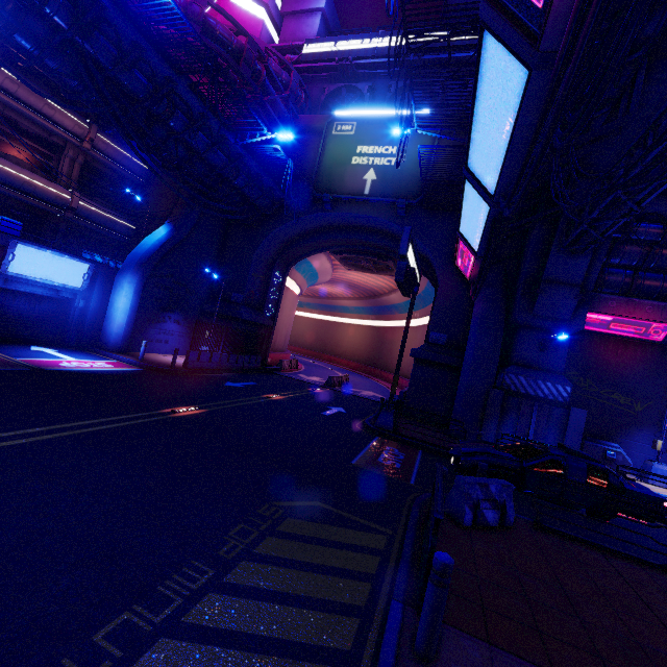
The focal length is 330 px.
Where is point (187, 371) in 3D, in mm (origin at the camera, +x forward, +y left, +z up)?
(18031, 7917, -2057)

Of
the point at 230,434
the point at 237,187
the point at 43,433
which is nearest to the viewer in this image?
the point at 43,433

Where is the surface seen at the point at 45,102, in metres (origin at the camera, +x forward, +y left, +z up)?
(19.17, 16.57, 13.27)

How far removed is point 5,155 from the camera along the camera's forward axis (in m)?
18.8

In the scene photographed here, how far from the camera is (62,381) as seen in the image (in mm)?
11406

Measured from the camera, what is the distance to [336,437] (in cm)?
1233

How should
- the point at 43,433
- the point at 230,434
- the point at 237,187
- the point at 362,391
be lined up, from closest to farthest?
the point at 43,433, the point at 230,434, the point at 237,187, the point at 362,391

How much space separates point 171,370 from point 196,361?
6.78 ft

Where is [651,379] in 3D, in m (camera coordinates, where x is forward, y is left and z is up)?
(17.28, -16.50, -2.40)

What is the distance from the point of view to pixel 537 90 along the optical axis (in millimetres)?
5949

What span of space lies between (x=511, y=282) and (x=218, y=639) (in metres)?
20.0

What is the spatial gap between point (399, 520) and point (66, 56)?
1776 cm

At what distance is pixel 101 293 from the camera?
19156mm

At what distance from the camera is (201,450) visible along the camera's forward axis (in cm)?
830

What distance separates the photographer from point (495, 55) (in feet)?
20.7

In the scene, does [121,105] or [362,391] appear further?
[362,391]

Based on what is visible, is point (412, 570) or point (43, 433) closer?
point (412, 570)

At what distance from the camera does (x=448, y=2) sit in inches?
1230

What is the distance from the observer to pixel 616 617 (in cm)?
511

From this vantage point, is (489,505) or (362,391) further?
(362,391)

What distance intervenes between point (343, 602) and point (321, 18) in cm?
3704

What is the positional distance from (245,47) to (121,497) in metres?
22.2

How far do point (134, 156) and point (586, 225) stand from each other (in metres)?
28.5
